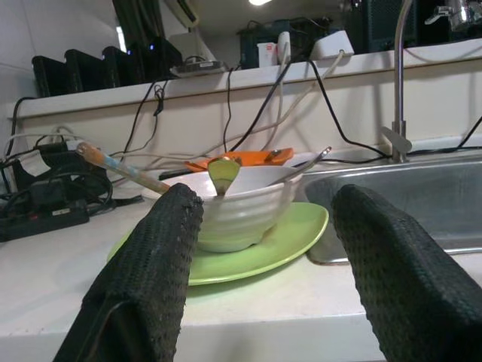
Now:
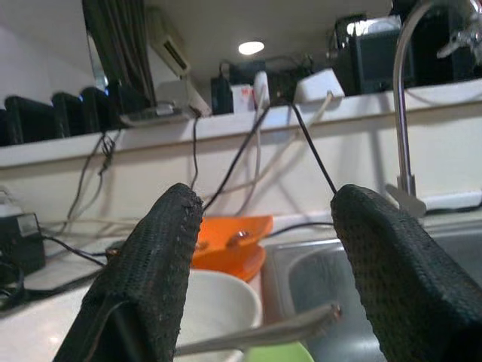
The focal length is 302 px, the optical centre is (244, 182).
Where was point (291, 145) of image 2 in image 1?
[308, 94]
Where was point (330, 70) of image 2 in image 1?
[343, 31]
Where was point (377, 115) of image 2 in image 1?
[380, 71]
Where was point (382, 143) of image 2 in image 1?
[382, 94]
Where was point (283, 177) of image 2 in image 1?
[300, 121]
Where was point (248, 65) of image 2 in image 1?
[273, 25]
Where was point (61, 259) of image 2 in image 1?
[121, 185]
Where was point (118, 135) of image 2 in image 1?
[165, 84]
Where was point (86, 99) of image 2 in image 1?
[133, 54]
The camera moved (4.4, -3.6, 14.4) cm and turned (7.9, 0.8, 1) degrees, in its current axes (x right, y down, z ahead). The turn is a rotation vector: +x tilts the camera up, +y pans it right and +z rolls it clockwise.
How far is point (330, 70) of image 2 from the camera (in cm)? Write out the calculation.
In image 1: (343, 31)
Lens distortion: small
Without the rotation = (343, 31) rotated by (-7.9, -0.8, -1) degrees = (331, 79)
Parallax in y = 79 - 70 = 9 px, too small to triangulate
Depth: about 51.8 cm
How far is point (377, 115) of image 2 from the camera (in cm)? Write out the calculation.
In image 1: (380, 71)
Lens distortion: small
Without the rotation = (380, 71) rotated by (-7.9, -0.8, -1) degrees = (368, 115)
Parallax in x = 368 - 377 = -9 px, too small to triangulate
Depth: about 54.5 cm
